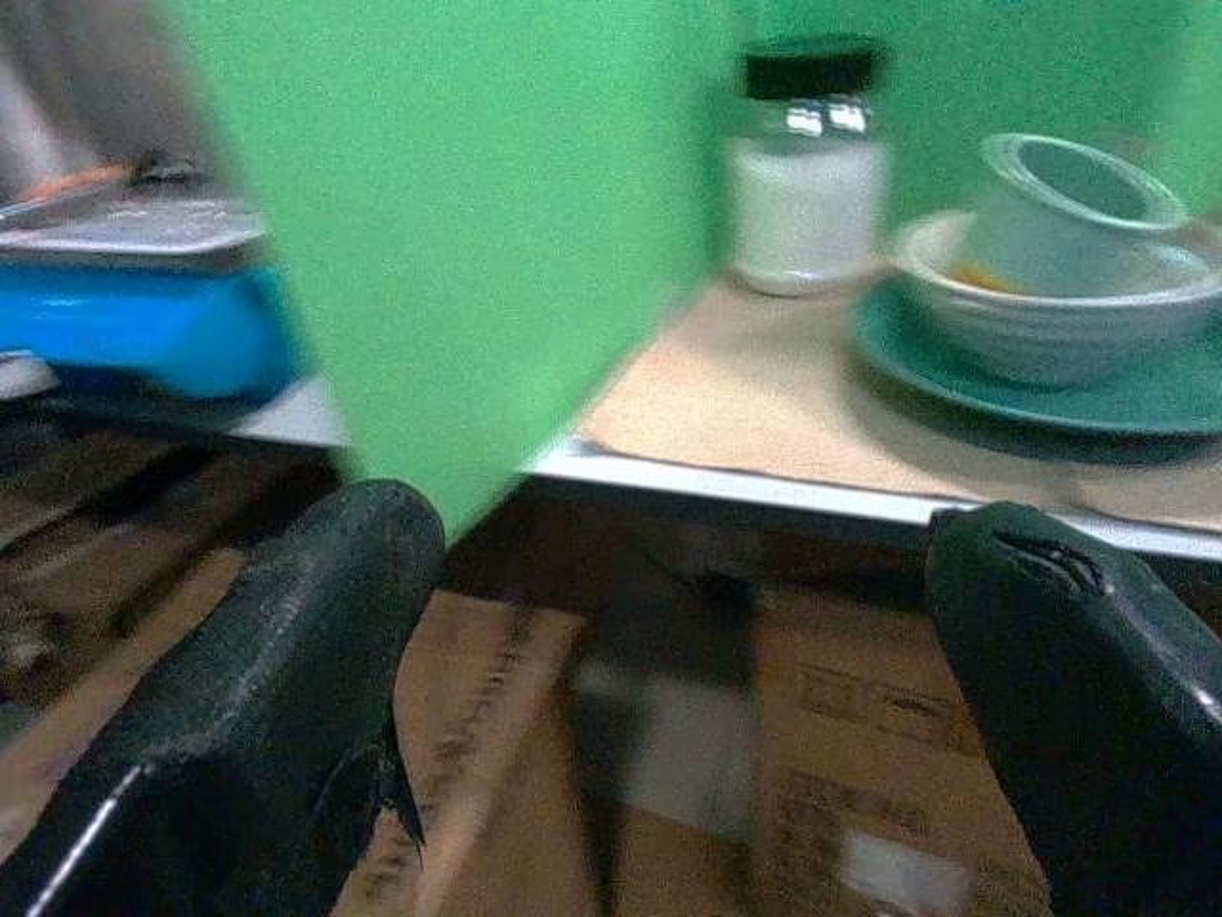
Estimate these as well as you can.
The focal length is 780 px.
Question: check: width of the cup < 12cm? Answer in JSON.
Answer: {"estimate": true}

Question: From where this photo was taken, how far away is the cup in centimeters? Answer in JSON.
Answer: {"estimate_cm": 33.0}

